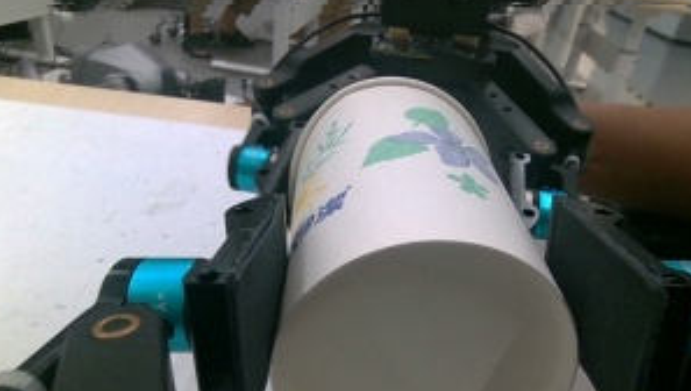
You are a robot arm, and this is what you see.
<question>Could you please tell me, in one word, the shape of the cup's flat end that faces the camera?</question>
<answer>Round</answer>
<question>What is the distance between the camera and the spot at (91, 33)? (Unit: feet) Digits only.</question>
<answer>10.0</answer>
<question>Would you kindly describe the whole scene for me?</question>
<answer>A black gripper with bright blue-green metal parts has its dark padded jaws on either side of a white item printed with leaves and flowers. A white surface with a pale wooden edge lies to the left, and a cluttered room is visible in the background.</answer>
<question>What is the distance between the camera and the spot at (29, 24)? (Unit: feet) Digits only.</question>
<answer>8.2</answer>
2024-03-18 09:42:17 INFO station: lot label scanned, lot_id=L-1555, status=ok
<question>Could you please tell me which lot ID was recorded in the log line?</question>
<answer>The recorded lot ID is L-1555.</answer>
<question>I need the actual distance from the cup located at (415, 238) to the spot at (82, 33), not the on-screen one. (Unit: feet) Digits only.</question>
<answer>11.2</answer>
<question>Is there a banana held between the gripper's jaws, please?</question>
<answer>No, there is no banana between the jaws.</answer>
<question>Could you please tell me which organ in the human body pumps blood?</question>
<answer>The heart</answer>
